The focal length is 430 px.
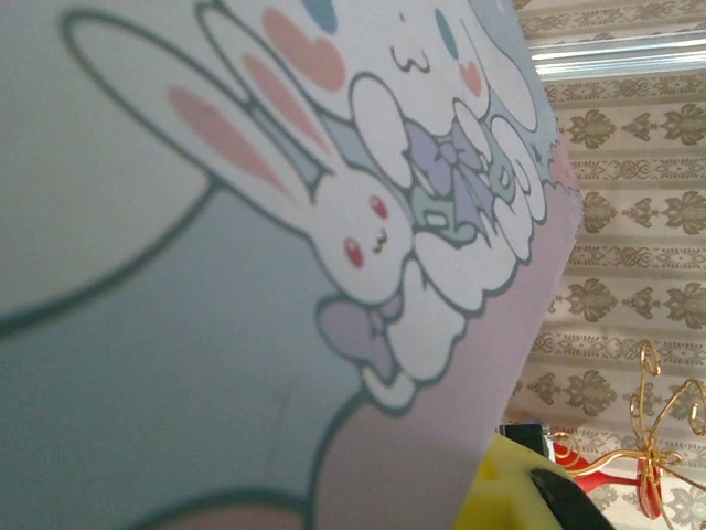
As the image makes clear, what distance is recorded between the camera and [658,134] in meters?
0.668

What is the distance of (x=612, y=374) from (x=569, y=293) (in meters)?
0.132

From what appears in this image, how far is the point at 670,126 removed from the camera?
2.181 feet

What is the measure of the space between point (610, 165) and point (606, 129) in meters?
0.061

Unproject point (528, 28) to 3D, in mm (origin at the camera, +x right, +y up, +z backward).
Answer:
(273, 376, -675)

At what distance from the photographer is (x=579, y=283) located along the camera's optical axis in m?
0.661

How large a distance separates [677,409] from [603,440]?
4.16 inches

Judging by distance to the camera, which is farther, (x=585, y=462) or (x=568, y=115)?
(x=568, y=115)

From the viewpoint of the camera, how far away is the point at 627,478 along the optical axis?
0.560 m

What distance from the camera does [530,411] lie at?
64.9cm

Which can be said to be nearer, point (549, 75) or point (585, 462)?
point (585, 462)

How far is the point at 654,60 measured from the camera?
2.218 feet

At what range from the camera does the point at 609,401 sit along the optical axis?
62.2 cm

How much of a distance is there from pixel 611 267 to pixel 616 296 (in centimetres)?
4.4

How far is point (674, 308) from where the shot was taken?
620 millimetres

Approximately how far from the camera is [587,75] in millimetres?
706

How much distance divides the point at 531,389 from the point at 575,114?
1.492 ft

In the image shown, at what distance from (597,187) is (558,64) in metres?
0.219

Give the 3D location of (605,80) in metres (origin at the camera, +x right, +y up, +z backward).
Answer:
(0.413, 0.309, -0.708)

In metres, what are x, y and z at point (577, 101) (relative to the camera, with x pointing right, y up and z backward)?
(0.370, 0.276, -0.713)
